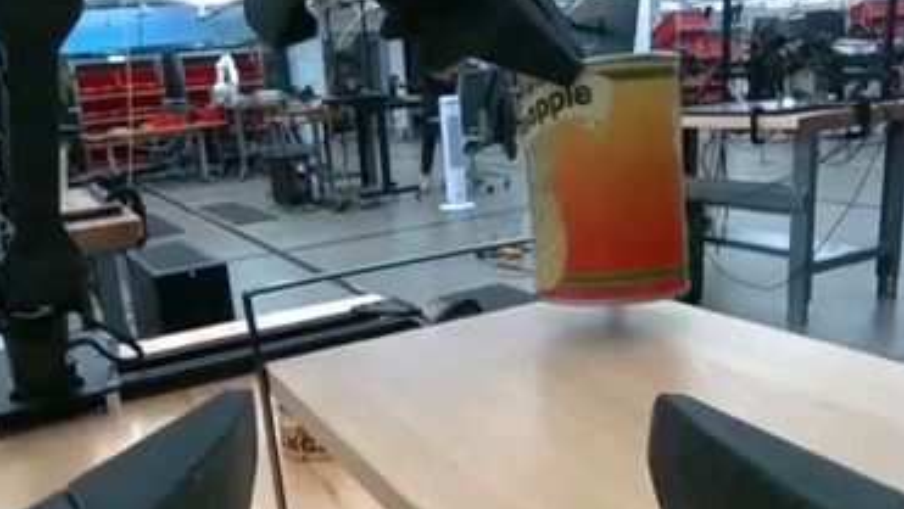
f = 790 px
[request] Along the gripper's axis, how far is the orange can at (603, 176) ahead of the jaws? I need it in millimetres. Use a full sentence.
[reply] To be level with the orange can at (603, 176), the gripper must still advance 228 millimetres.
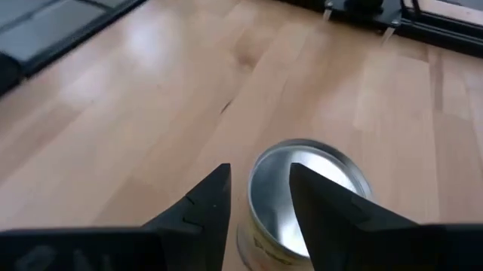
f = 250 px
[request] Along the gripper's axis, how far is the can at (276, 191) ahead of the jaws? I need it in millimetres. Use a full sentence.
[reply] To be level with the can at (276, 191), the gripper must still advance 18 millimetres.
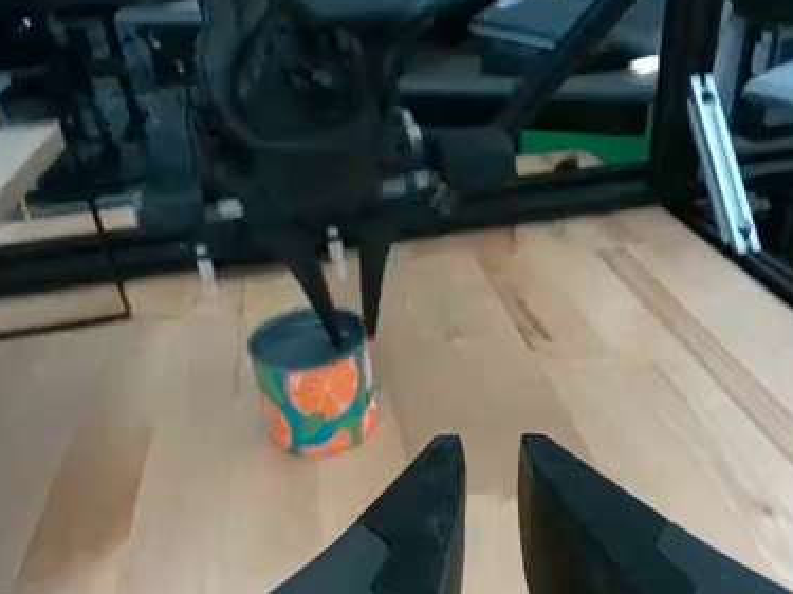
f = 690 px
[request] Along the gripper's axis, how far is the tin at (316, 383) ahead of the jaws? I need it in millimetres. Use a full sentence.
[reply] To be level with the tin at (316, 383), the gripper must still advance 220 millimetres.
